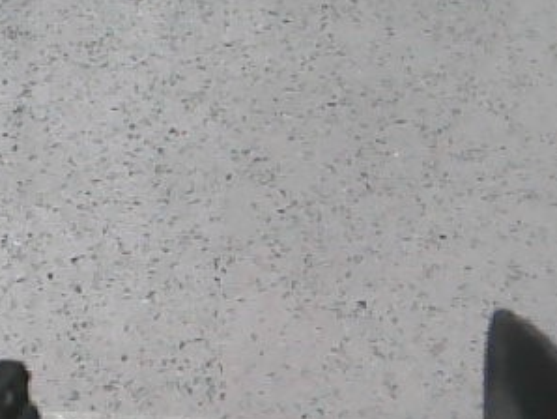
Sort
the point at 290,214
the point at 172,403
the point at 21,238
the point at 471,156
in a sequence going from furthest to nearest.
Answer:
the point at 471,156, the point at 290,214, the point at 21,238, the point at 172,403

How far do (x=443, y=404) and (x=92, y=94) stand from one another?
0.168 m

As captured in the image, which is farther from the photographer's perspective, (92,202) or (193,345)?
(92,202)

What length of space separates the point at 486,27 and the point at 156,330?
21.2 cm

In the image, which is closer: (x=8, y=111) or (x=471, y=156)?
(x=8, y=111)

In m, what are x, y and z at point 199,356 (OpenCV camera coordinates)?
(-0.025, 0.046, 0.290)

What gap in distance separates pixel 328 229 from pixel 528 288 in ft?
0.240

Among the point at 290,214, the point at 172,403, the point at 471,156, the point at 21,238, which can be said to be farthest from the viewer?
the point at 471,156

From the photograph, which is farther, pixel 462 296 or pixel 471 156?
pixel 471 156

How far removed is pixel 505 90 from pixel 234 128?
11.9 centimetres

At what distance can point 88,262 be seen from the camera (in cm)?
30.2

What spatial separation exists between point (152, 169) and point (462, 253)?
4.53 inches

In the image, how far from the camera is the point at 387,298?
31.5 cm

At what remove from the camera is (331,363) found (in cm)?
29.7

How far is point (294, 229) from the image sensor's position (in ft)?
1.066

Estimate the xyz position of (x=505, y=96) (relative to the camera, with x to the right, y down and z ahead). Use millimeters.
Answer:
(94, -47, 385)

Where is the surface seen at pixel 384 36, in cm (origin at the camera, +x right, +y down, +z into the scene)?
(4.5, -7.4, 39.3)

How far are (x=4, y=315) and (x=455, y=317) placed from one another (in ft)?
0.485

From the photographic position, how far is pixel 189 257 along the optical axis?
1.018 ft

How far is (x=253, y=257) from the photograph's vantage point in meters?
0.315

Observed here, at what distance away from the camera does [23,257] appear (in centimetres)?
29.8

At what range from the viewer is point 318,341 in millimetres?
301

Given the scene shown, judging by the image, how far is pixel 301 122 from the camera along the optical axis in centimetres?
35.5
